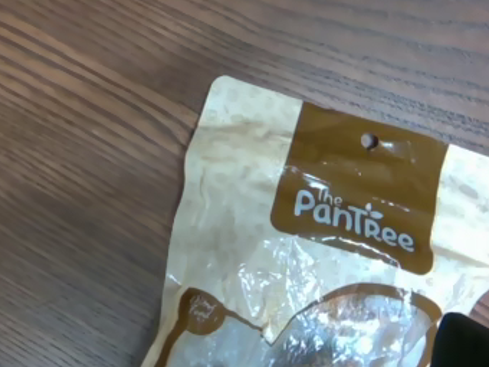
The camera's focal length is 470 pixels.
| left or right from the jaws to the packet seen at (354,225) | right |
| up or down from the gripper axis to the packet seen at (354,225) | down |
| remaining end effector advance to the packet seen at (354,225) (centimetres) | 9.7 |
